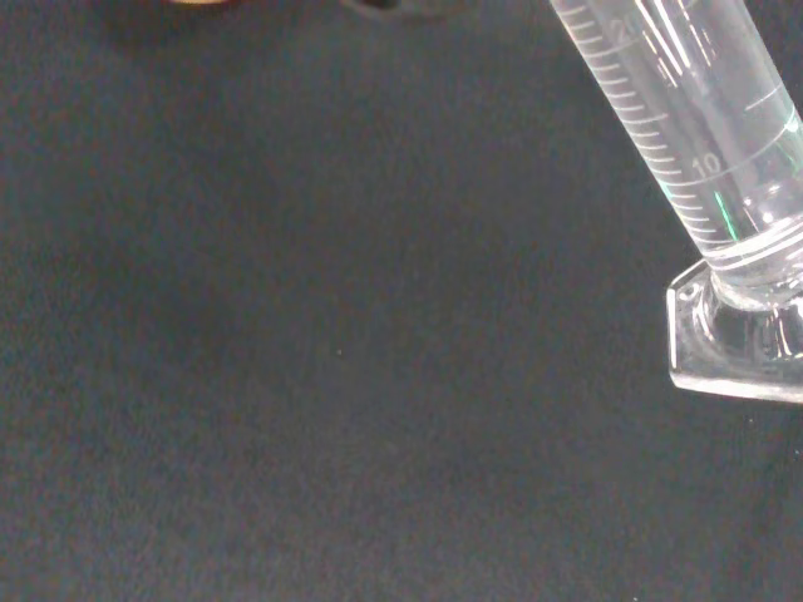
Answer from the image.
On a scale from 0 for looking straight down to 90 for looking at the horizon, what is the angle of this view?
8 degrees
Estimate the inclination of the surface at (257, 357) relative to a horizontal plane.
0 degrees
